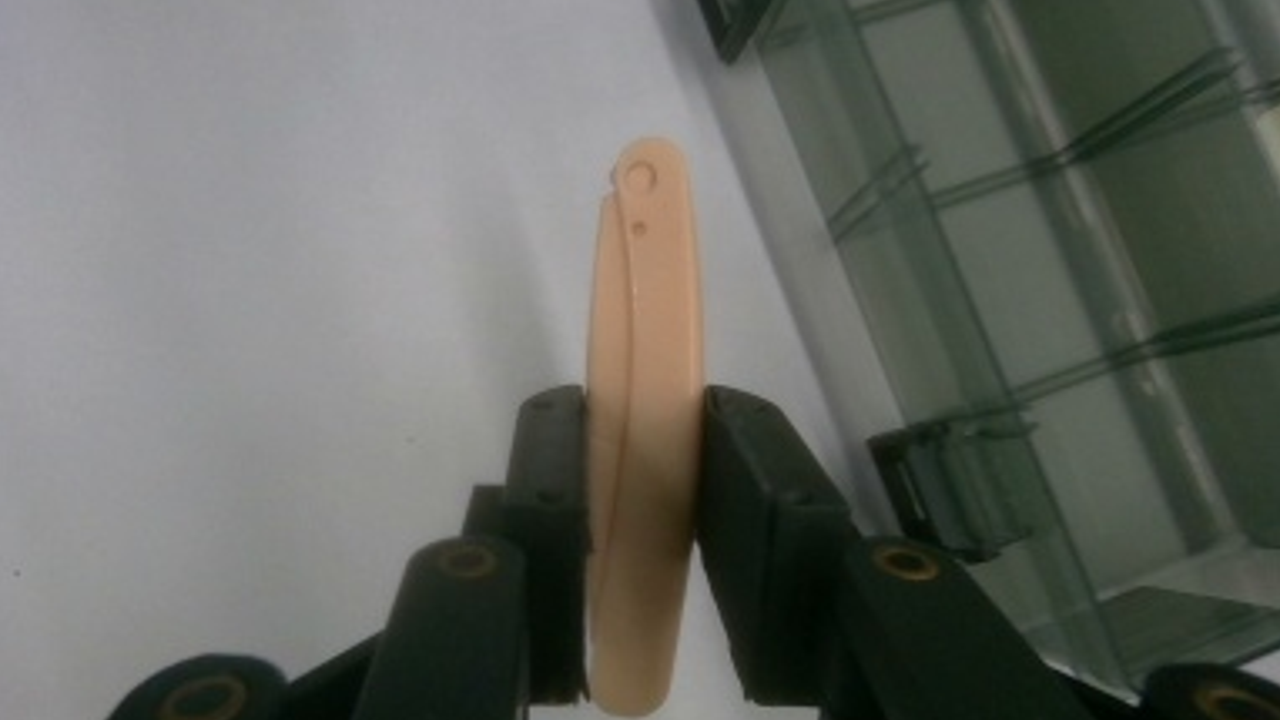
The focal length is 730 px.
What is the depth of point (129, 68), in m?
0.16
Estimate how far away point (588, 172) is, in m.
0.17
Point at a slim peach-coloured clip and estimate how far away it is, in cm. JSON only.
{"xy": [641, 309], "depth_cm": 8.4}
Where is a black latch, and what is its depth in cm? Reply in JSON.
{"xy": [939, 480], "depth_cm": 13.7}
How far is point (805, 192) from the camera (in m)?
0.17
